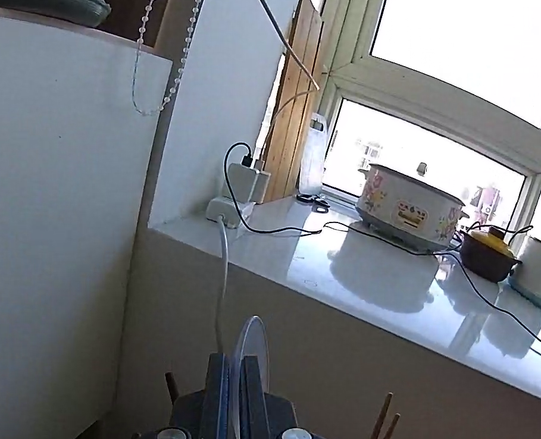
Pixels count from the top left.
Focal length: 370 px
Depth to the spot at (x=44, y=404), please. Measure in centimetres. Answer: 32.7 cm
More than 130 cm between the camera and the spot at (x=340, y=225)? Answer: No
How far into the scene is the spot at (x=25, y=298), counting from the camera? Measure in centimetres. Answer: 27.3 cm
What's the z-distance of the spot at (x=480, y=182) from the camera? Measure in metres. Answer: 0.990 m
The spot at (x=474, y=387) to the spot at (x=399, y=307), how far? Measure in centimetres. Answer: 13.9 cm
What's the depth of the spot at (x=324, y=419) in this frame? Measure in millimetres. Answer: 381 mm
